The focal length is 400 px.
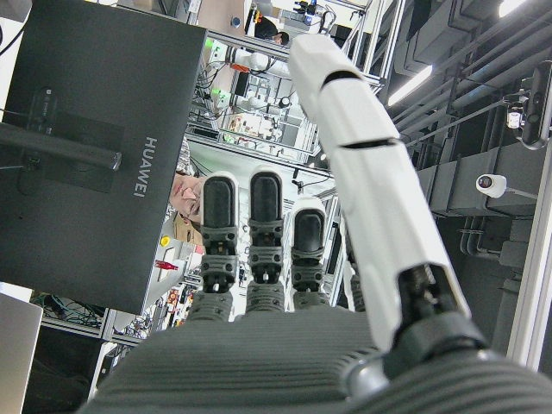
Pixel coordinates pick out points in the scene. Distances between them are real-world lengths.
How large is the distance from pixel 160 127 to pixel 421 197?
0.66 meters

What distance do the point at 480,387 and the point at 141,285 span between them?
0.69 meters

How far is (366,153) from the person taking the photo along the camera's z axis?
97 millimetres

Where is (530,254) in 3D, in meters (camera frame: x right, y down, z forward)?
(0.350, 0.062, 0.550)

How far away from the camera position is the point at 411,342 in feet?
0.25

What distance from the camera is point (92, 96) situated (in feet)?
2.28

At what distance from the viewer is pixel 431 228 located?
8.8cm

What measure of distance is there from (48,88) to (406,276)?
2.551 feet

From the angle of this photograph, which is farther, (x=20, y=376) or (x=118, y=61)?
(x=20, y=376)

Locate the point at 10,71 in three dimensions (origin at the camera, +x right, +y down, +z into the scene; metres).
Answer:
(-0.474, -0.247, 0.707)

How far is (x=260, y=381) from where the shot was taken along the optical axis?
9.2 centimetres

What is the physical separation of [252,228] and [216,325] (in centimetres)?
9.2

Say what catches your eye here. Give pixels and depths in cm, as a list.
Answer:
- black monitor [96, 143]: 69.6 cm

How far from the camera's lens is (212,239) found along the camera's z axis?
198mm

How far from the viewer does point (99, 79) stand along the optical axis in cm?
69.4

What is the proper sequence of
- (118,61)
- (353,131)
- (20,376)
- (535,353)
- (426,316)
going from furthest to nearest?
(20,376) → (118,61) → (535,353) → (353,131) → (426,316)

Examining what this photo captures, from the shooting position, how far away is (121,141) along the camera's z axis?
696 mm

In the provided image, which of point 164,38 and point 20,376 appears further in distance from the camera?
point 20,376
